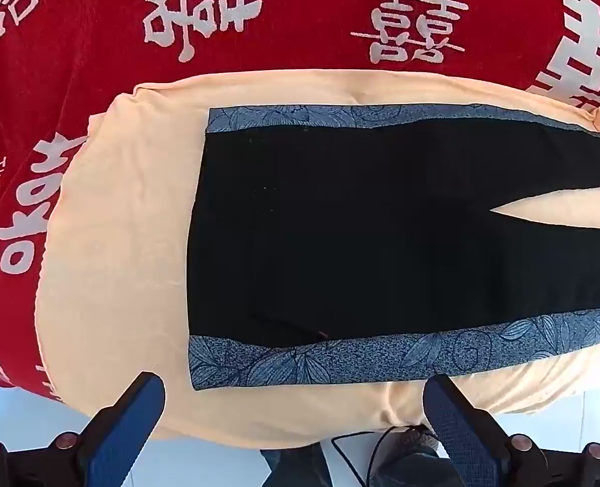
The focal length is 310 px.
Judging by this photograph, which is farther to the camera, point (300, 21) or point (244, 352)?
point (300, 21)

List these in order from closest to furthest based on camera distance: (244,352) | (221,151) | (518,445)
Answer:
1. (518,445)
2. (244,352)
3. (221,151)

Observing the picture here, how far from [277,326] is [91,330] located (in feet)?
0.789

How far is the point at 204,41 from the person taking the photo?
385 mm

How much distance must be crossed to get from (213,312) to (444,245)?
0.247 m

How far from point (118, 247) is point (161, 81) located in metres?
0.288

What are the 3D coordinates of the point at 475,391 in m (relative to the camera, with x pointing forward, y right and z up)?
(0.268, 0.192, -0.152)

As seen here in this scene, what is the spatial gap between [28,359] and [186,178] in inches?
14.05

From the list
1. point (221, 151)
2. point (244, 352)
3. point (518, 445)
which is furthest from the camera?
point (221, 151)

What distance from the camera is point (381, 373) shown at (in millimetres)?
270

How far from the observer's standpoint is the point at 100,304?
31.9 cm

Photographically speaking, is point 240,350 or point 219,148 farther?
point 219,148

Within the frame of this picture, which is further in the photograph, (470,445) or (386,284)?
(386,284)

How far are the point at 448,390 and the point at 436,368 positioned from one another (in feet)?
0.684

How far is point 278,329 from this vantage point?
28.1cm

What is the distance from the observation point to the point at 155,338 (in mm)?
304

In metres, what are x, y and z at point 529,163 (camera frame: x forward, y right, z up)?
(0.350, 0.329, 0.128)

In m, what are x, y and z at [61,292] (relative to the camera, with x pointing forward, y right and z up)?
(0.325, -0.320, -0.055)

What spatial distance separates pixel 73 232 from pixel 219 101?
28.8cm

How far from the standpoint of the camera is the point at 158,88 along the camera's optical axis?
43.9 centimetres

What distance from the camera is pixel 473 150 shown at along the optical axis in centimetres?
36.2

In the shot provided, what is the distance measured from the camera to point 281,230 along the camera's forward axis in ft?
1.058

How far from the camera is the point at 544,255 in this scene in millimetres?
282
